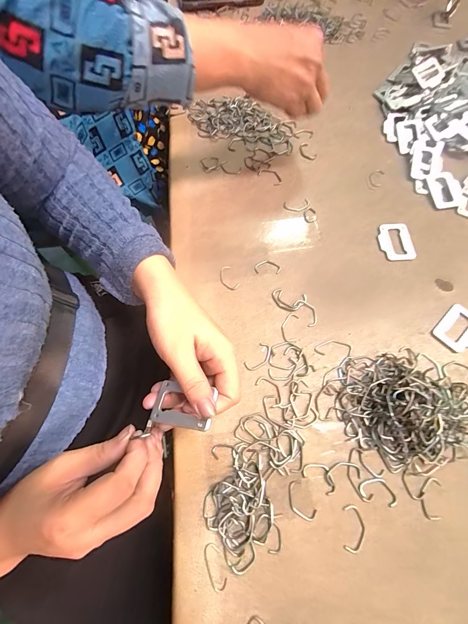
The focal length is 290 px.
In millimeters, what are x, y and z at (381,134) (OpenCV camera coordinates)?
(223, -269, 433)

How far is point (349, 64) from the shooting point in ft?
1.623

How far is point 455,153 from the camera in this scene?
41.2 cm

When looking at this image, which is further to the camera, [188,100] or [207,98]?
[207,98]

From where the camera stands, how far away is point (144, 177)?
52.5cm

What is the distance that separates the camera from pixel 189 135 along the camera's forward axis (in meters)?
0.427

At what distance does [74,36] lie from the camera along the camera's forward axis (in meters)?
0.226

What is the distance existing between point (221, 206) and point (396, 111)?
0.317 metres

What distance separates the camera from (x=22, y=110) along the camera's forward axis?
0.202 metres

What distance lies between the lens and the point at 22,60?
0.762ft

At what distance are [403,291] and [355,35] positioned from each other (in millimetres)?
521

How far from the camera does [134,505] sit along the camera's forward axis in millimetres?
194

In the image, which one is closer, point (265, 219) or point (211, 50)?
point (211, 50)

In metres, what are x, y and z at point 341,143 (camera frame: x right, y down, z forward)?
(0.162, -0.254, 0.430)

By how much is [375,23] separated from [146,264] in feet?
2.231

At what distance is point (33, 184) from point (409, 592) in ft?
1.525

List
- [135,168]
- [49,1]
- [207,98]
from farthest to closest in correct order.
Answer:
[135,168]
[207,98]
[49,1]

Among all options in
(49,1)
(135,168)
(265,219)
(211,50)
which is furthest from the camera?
(135,168)

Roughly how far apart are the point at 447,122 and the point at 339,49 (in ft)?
0.830

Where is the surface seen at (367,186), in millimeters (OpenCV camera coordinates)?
(186, -176, 399)

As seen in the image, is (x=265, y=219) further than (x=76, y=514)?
Yes

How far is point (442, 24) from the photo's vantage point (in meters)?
0.553

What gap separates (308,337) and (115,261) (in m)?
0.210
